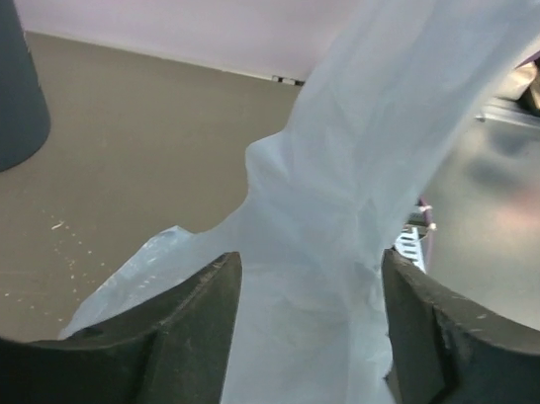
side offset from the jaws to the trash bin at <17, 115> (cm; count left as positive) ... 31.7
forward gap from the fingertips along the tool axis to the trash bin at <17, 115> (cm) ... 26.2
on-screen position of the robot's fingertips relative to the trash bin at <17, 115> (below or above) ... below
